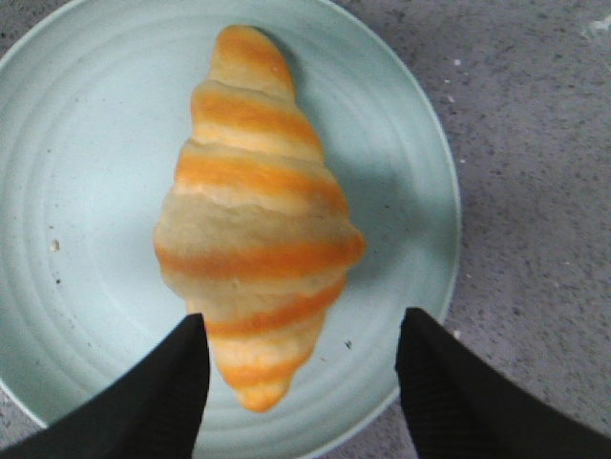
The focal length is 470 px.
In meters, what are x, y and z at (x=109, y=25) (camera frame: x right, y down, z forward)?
(-0.082, -0.079, 0.193)

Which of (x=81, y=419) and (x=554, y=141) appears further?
(x=554, y=141)

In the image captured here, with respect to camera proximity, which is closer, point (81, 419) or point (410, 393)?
point (81, 419)

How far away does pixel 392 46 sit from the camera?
0.235 metres

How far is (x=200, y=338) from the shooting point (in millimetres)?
103

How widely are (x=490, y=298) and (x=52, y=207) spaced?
0.700 ft

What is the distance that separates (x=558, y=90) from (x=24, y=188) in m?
0.264

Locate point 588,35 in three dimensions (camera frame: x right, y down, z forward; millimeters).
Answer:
(153, -101, 258)

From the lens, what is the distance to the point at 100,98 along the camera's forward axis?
19.9 cm

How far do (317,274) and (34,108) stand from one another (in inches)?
5.19

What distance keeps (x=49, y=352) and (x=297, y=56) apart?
0.164m

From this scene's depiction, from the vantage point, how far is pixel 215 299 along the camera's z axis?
17.0 centimetres

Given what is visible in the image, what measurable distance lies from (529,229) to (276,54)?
6.31 inches

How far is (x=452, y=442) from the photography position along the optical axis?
0.082 metres

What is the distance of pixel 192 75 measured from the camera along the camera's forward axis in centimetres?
20.7

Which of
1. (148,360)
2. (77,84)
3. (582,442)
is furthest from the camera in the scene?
(77,84)

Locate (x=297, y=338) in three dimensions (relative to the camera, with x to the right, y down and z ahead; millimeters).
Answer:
(-5, 47, 183)

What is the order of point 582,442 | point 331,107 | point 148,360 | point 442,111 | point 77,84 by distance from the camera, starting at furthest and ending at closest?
point 442,111, point 331,107, point 77,84, point 148,360, point 582,442

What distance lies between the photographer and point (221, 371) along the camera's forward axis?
18.2cm

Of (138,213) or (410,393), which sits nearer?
(410,393)

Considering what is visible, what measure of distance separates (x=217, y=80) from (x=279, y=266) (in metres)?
0.079

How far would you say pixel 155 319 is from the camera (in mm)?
206

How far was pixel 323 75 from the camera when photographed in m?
0.217
